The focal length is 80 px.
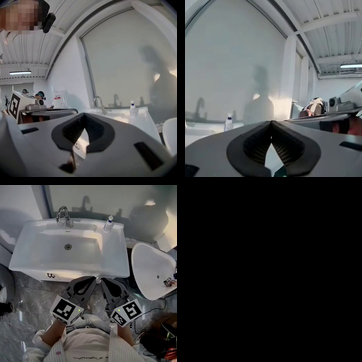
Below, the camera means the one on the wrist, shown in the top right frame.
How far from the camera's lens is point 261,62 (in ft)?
3.30

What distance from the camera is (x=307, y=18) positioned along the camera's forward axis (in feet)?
3.87

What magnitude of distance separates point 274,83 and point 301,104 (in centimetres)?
111.7

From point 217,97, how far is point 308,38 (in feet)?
7.46

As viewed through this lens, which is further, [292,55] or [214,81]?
[292,55]

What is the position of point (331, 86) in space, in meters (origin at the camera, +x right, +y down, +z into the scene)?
(2.589, -0.064, 3.032)

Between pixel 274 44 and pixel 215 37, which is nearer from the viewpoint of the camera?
pixel 215 37

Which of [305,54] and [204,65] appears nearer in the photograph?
[204,65]

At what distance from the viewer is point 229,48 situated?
2.151 ft

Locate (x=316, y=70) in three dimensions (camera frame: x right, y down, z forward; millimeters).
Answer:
(1830, -756, 2979)

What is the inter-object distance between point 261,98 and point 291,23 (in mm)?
1593

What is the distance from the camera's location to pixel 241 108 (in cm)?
79.7

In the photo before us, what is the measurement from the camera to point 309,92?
2532mm

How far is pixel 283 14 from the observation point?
1.10 metres

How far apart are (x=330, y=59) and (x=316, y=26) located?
1.58 m

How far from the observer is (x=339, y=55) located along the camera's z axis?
6.591 feet

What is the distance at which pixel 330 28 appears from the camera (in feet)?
4.03

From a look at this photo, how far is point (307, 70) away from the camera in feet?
6.62

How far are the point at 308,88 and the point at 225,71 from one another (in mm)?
2549

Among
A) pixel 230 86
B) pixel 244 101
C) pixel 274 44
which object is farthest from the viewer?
pixel 274 44

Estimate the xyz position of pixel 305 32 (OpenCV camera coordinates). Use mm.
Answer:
(786, -1336, 1543)

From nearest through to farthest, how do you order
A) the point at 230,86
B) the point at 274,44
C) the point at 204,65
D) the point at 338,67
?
the point at 204,65 → the point at 230,86 → the point at 274,44 → the point at 338,67

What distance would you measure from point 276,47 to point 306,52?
117.3 cm
